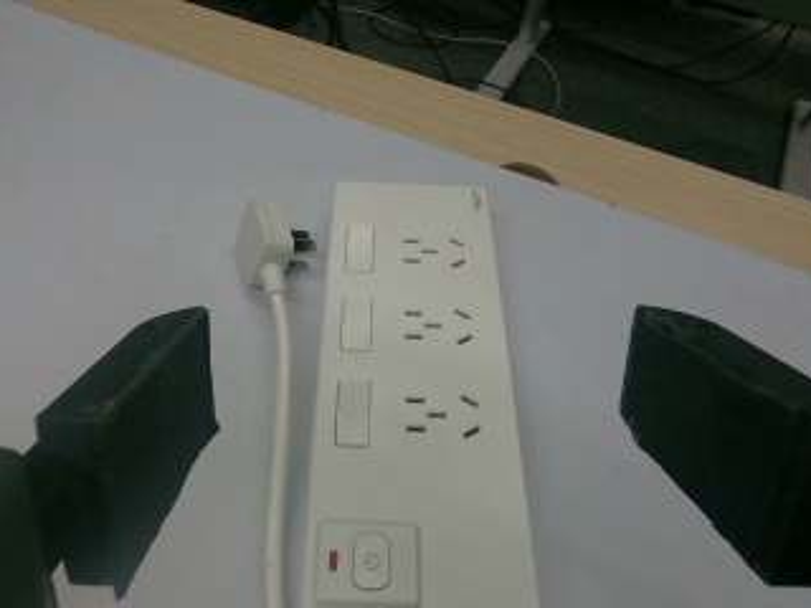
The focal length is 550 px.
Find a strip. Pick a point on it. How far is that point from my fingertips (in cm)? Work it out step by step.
Where the fingertips would meet: at (410, 335), depth ~ 11.2 cm
Strip: at (419, 391), depth ~ 23.7 cm
Ahead = object depth - fingertip depth = 23.7 - 11.2 = 12.5 cm
Right of the fingertips ~ 1.4 cm
Down from the fingertips ~ 3.1 cm
Distance = sqrt(ahead**2 + right**2 + down**2) = sqrt(12.5**2 + 1.4**2 + 3.1**2) = 13.0 cm
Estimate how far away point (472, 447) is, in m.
0.223
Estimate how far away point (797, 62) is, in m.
1.556
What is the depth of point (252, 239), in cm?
28.3
